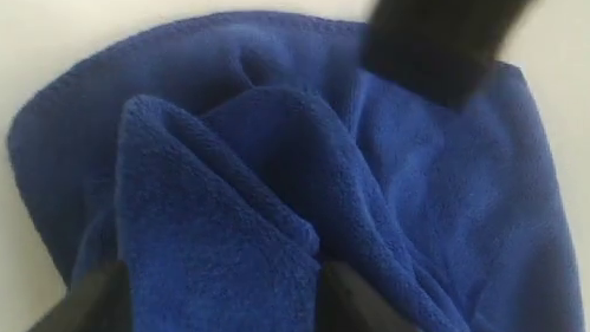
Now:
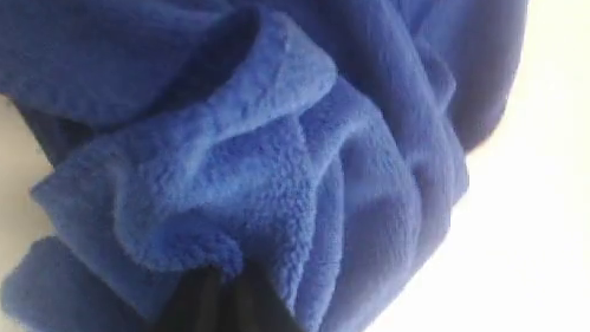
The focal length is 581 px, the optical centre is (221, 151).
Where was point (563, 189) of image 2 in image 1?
out of view
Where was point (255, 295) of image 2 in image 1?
on the gripper
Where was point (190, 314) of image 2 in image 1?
on the gripper
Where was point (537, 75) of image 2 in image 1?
out of view
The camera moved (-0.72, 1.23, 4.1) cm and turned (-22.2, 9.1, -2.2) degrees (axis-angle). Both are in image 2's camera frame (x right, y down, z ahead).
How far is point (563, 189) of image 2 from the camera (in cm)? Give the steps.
Match in image 1: out of view, so can't triangulate
Depth ≈ 30.3 cm
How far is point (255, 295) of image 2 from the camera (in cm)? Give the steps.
Match in image 1: it moves with the camera, so can't triangulate
Depth ≈ 9.8 cm
